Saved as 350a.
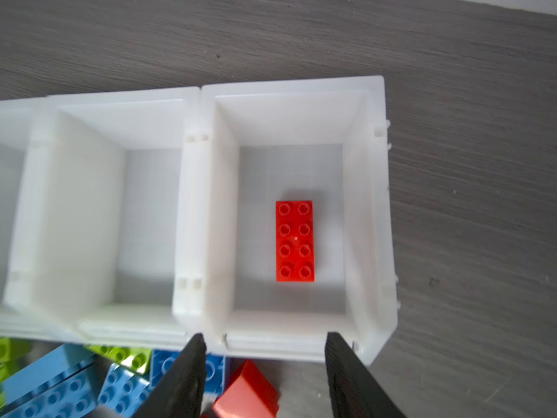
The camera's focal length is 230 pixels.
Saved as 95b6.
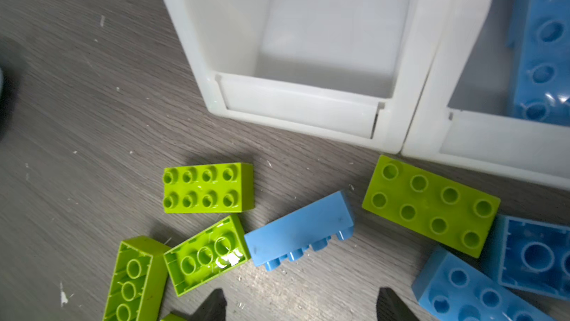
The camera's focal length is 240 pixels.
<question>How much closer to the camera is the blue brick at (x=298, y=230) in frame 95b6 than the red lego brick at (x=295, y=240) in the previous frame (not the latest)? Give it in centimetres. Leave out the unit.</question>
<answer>5.8</answer>
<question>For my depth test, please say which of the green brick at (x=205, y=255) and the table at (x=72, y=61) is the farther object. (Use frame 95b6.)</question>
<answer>table</answer>
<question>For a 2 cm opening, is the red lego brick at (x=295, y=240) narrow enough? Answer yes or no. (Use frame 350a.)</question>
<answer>No</answer>
